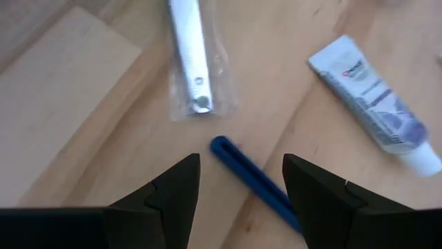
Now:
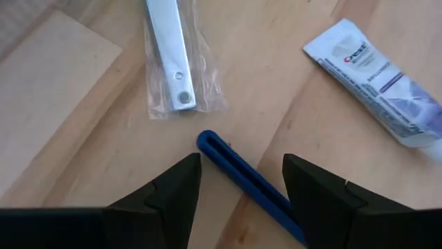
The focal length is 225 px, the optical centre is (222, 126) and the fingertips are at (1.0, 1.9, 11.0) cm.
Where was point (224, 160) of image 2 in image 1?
[235, 162]
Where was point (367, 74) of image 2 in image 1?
[361, 88]
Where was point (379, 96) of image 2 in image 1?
[370, 109]
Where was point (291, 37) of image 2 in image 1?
[297, 48]
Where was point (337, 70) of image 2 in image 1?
[336, 83]
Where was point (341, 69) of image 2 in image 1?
[340, 82]
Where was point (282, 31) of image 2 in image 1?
[289, 42]
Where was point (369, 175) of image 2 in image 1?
[356, 176]
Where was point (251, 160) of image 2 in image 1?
[257, 161]
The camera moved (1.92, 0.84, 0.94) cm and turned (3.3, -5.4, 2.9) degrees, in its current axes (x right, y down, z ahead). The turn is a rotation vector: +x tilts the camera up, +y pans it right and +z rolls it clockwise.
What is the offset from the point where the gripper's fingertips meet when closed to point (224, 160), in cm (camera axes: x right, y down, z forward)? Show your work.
Same point in image 1: (235, 162)
Lens distortion: small
With the camera's turn undone = (235, 162) rotated by (-3.3, 5.4, -2.9) degrees = (259, 175)
Shift in x = 259 − 224 = 35 px
Pixels from centre = 259 − 222 = 37 px
Depth = (focal length × move right − pixels from centre × move ahead) / shift = (225 × 1.92 − 37 × 0.94) / 35 = (432 − 34.78) / 35 = 397.22 / 35 = 11.3 cm
Right of the camera = (x − centre x) × depth / focal length = (224 − 222) × 11.3 / 225 = 0.1 cm
Down from the camera = (y − centre y) × depth / focal length = (160 − 126) × 11.3 / 225 = 1.7 cm
From the fingertips = (right, down, depth) − fingertips = (0.1, 1.7, 11.3) − (1.0, 1.9, 11.0) = (-0.9, -0.2, 0.3) cm
Between the fingers? yes
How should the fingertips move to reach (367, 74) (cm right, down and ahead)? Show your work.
Same point in image 1: (361, 88)
Lens distortion: small
With the camera's turn undone = (361, 88) rotated by (-3.3, 5.4, -2.9) degrees = (389, 91)
Shift in x = 389 − 367 = 22 px
Pixels from centre = 389 − 222 = 167 px
Depth = (focal length × move right − pixels from centre × move ahead) / shift = (225 × 1.92 − 167 × 0.94) / 22 = (432 − 156.98) / 22 = 275.02 / 22 = 12.5 cm
Right of the camera = (x − centre x) × depth / focal length = (367 − 222) × 12.5 / 225 = 8.1 cm
Down from the camera = (y − centre y) × depth / focal length = (74 − 126) × 12.5 / 225 = -2.9 cm
From the fingertips = (right, down, depth) − fingertips = (8.1, -2.9, 12.5) − (1.0, 1.9, 11.0) = (7.1, -4.8, 1.5) cm
Between the fingers? no
